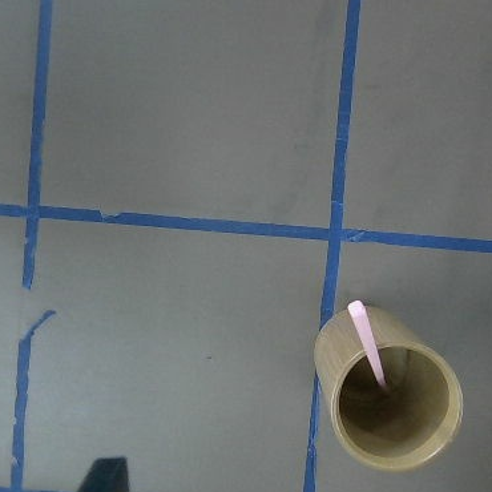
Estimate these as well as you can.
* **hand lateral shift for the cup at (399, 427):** 8 centimetres right
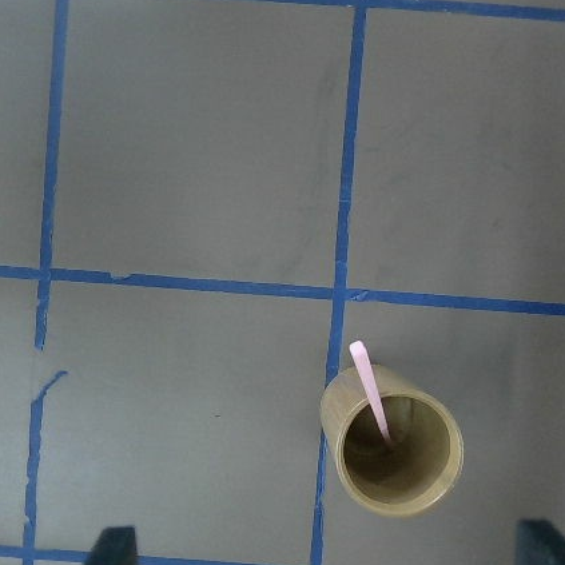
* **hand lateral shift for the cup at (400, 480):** 7 centimetres right
